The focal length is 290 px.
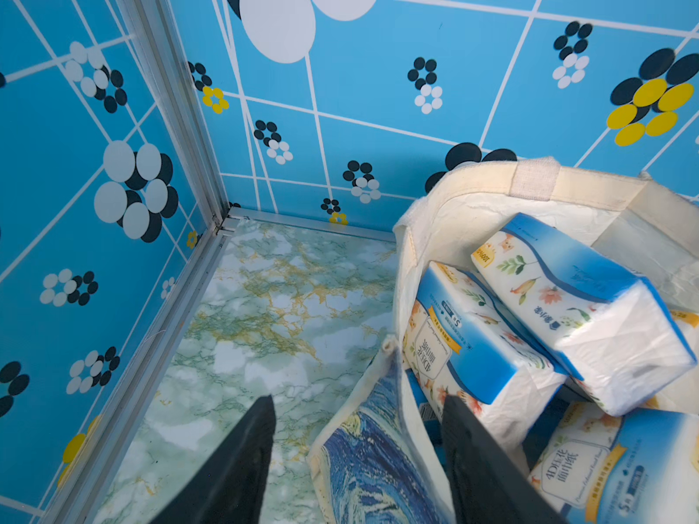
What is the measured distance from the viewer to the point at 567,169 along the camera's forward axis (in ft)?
0.836

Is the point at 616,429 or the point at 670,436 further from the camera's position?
the point at 616,429

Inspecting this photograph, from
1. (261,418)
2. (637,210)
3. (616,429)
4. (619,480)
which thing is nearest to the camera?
(261,418)

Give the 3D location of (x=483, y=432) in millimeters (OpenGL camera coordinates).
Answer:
(35, -42, -79)

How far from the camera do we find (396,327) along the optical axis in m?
0.196

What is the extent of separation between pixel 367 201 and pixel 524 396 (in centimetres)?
40.5

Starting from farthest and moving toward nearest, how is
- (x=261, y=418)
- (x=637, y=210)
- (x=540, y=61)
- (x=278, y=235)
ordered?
(x=278, y=235), (x=540, y=61), (x=637, y=210), (x=261, y=418)

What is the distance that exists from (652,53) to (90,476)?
2.614ft

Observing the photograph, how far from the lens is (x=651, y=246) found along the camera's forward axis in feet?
0.823

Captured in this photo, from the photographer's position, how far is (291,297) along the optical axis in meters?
0.466

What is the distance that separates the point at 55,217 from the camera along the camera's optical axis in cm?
29.7

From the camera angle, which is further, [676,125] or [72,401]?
[676,125]

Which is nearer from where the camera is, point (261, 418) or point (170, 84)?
point (261, 418)

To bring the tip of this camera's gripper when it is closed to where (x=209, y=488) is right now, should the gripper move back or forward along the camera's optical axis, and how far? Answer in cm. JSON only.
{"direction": "back", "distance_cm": 3.5}

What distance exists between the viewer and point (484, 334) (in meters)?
0.217

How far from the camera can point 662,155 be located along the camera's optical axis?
0.422 m

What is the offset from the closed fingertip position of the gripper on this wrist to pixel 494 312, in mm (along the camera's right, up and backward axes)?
(117, 7, -143)

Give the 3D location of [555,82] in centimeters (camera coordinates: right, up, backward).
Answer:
(26.7, 21.9, -36.6)

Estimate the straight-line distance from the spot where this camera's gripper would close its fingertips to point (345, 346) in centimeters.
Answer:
34.1

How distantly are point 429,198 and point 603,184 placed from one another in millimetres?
166

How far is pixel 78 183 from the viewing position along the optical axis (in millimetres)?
314

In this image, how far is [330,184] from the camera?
53.1cm

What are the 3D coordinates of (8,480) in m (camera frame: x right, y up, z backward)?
(-0.327, -0.195, -0.298)

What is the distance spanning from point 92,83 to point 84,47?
0.030 m

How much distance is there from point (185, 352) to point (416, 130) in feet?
1.457

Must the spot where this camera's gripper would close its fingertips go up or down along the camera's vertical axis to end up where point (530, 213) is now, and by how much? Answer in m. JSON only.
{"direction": "up", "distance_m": 0.089}

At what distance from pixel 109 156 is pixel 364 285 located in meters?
0.376
